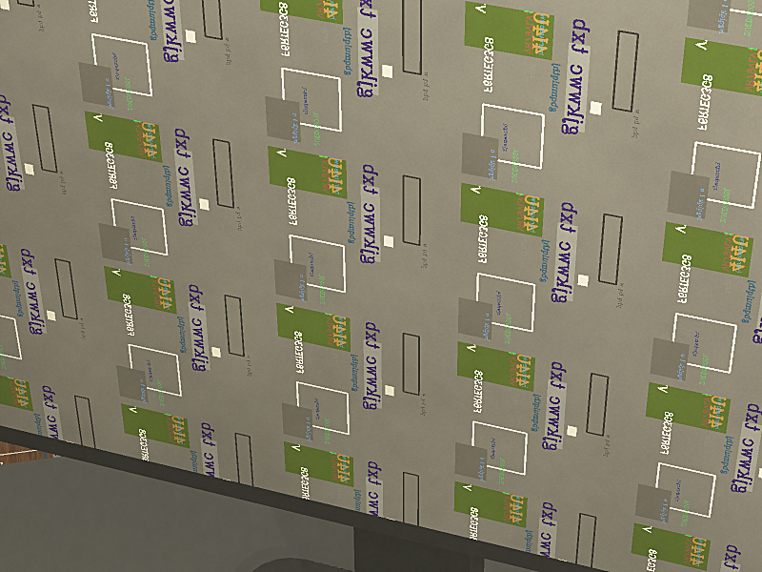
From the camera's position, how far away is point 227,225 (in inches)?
30.27

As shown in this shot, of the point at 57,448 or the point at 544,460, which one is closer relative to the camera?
the point at 544,460

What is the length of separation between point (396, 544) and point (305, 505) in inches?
1.81

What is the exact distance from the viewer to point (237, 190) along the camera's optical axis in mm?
756

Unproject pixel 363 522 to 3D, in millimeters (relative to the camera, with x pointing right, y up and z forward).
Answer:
(-8, -105, 850)

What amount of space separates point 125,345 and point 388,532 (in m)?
0.142

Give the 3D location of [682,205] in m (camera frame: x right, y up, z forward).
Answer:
(0.108, 0.029, 0.690)

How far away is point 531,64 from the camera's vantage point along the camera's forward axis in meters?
0.675

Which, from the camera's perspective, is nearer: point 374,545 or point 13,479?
point 374,545

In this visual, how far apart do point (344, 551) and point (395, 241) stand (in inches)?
12.96

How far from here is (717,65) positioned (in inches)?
25.63

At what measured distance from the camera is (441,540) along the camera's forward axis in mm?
840

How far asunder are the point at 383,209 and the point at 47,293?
0.569 feet

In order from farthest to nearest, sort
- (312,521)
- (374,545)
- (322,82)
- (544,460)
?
(312,521), (374,545), (544,460), (322,82)

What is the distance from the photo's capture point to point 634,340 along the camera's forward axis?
0.736m

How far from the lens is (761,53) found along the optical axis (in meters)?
0.643

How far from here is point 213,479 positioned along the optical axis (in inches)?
34.06

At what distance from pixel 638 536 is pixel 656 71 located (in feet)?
0.738

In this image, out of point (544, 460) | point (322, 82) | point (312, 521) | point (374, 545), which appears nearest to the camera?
point (322, 82)

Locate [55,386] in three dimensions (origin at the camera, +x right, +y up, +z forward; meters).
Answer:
(-0.146, -0.045, 0.862)

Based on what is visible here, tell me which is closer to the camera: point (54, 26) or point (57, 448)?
point (54, 26)

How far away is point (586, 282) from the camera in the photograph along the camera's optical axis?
726mm

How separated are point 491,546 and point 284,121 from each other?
221mm
